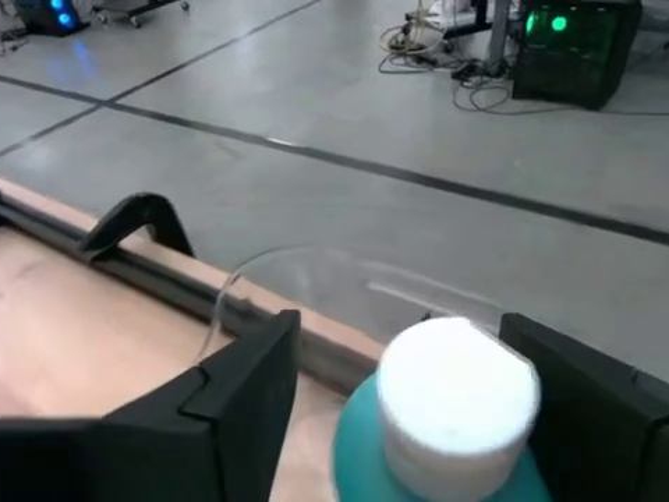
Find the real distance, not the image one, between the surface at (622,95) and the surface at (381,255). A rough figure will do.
1.8 meters
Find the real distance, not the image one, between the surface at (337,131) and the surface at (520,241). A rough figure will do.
1.1 meters
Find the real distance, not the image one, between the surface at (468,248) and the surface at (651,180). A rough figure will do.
0.9 meters
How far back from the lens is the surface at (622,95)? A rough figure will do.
2.3 meters
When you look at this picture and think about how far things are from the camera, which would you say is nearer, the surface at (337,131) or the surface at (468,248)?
The surface at (468,248)
